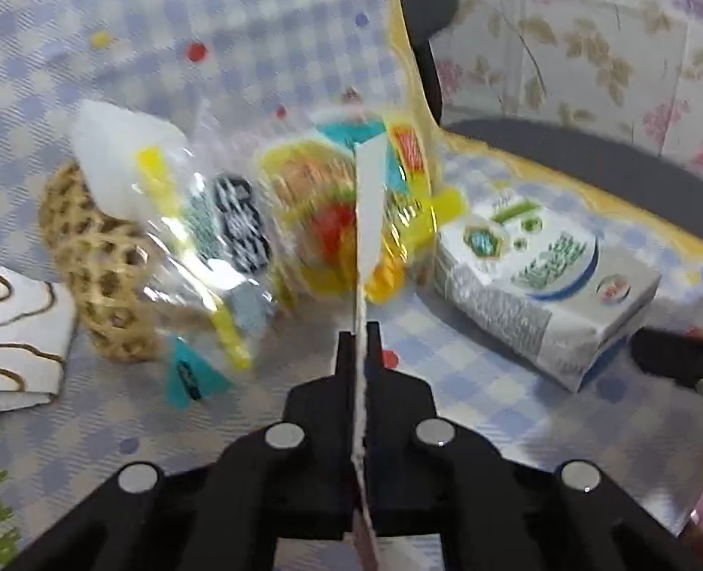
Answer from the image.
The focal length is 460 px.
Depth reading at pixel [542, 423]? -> about 7 inches
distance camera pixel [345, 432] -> about 3 inches
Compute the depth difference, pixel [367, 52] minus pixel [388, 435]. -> about 12 inches
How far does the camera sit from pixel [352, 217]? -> about 9 inches
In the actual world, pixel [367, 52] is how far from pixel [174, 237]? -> about 11 inches
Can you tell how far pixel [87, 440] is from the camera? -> about 7 inches
